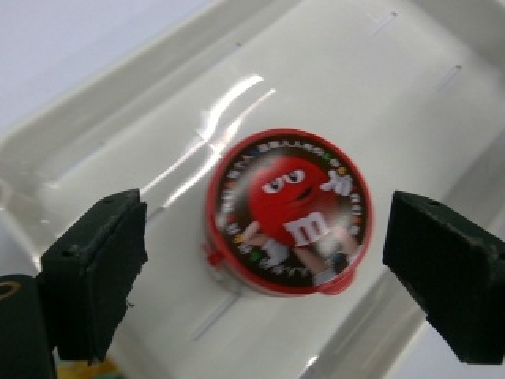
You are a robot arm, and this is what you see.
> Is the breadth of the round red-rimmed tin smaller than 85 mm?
yes
